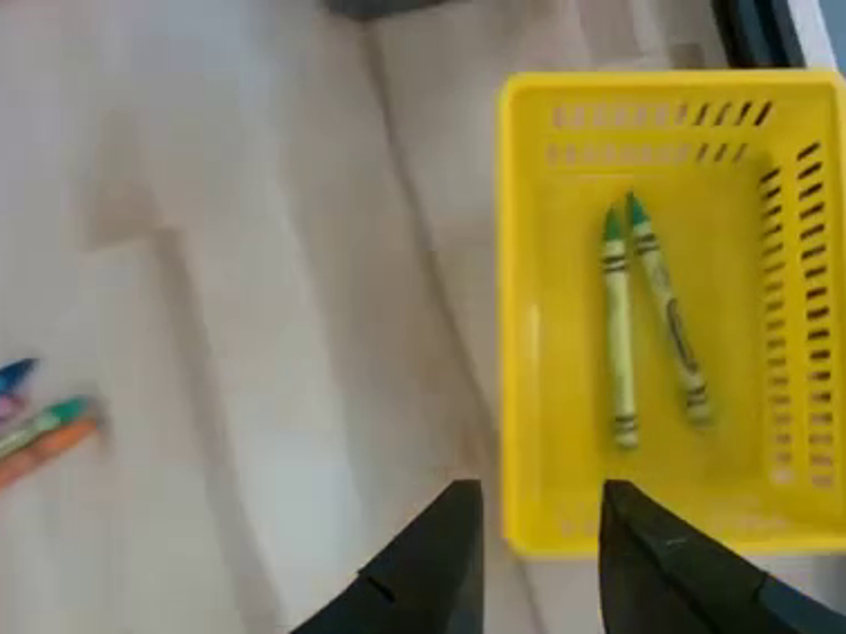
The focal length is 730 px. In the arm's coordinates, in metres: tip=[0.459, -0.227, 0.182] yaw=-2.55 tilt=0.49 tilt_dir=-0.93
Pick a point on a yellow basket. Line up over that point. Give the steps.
Yellow basket: at (726, 144)
Spot straight below the gripper: (535, 509)
Error right in the image ≈ 0.070 m
Error up in the image ≈ 0.130 m
Image right, in the arm's axes = (cos(yaw), sin(yaw)) = (cos(-2.55), sin(-2.55)) = (-0.830, -0.558)
Image up, in the arm's axes = (-sin(yaw), cos(yaw)) = (0.558, -0.830)
Move = error right × image right + error up × image up = 0.070 × (-0.830, -0.558) + 0.130 × (0.558, -0.830) = (0.014, -0.147) m
Target = tip + move = (0.459, -0.227) + (0.014, -0.147) = (0.473, -0.374) m
Length of the move = √(0.014² + (-0.147)²) = 0.148 m
Lined up to begin with (within 0.02 m)? 0.148 ≥ 0.02, so no
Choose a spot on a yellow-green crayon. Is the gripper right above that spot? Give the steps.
Yellow-green crayon: at (647, 245)
Spot straight below the gripper: (535, 509)
Error right in the image ≈ 0.043 m
Error up in the image ≈ 0.098 m
Image right, in the arm's axes = (cos(yaw), sin(yaw)) = (cos(-2.55), sin(-2.55)) = (-0.830, -0.558)
Image up, in the arm's axes = (-sin(yaw), cos(yaw)) = (0.558, -0.830)
Move = error right × image right + error up × image up = 0.043 × (-0.830, -0.558) + 0.098 × (0.558, -0.830) = (0.019, -0.105) m
Target = tip + move = (0.459, -0.227) + (0.019, -0.105) = (0.478, -0.332) m
Length of the move = √(0.019² + (-0.105)²) = 0.107 m
Lined up (within 0.02 m)? 0.107 ≥ 0.02, so no
